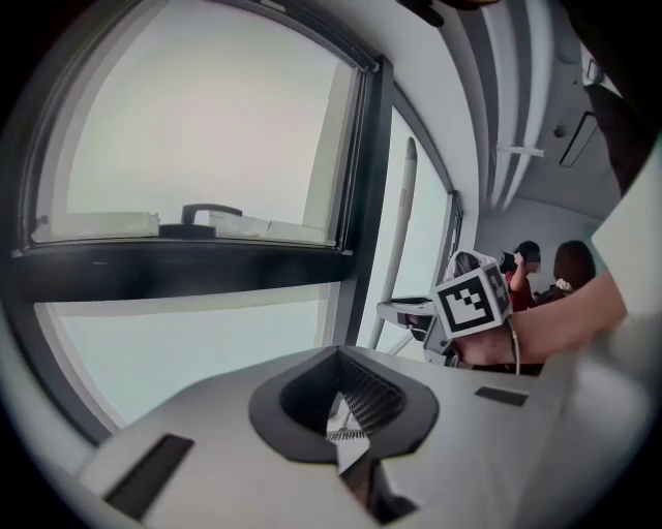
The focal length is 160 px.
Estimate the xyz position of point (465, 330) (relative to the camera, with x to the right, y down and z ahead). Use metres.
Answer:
(0.147, 0.070, 0.135)

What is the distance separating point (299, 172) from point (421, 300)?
0.432 m

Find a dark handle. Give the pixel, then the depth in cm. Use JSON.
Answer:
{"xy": [191, 214], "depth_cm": 24.0}

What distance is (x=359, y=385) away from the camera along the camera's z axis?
3.08 inches

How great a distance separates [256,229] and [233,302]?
18.8 cm

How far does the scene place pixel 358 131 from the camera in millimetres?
392

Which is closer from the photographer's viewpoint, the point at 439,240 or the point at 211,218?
the point at 211,218

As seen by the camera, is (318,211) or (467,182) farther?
(467,182)

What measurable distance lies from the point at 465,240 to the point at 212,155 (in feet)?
9.528

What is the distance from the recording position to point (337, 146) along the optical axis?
43.9 cm

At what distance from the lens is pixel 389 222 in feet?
2.332

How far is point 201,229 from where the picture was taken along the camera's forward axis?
0.255 meters

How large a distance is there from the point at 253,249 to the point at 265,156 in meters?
0.237

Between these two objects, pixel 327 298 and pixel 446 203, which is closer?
pixel 327 298

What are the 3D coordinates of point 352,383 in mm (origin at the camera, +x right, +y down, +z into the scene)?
(12, 74, 84)

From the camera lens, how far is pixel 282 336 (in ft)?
1.535

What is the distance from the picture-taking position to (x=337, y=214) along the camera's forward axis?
1.521 feet

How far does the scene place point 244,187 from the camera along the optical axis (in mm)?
312
